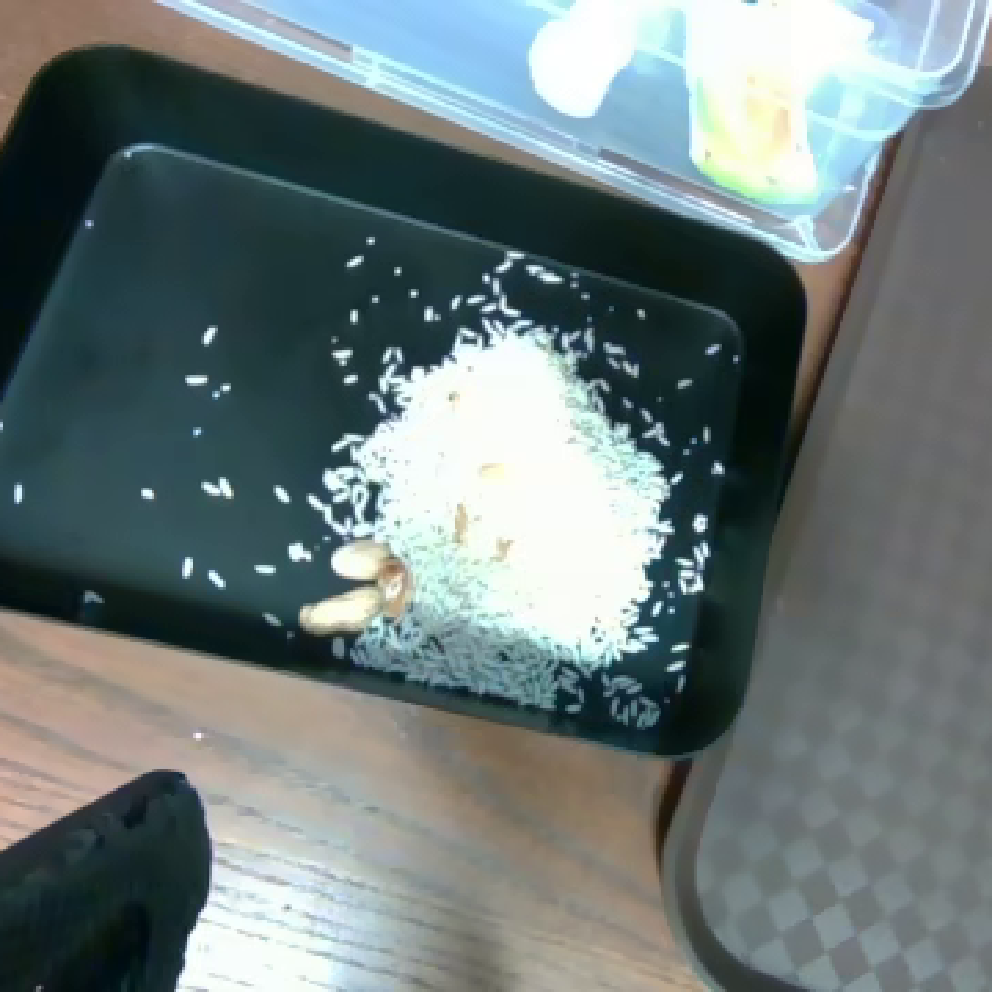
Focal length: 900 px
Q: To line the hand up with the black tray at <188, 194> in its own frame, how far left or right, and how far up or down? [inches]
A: Left 6.3 in / up 1.1 in.
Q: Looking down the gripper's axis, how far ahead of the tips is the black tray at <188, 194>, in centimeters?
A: Approx. 27.2 cm.
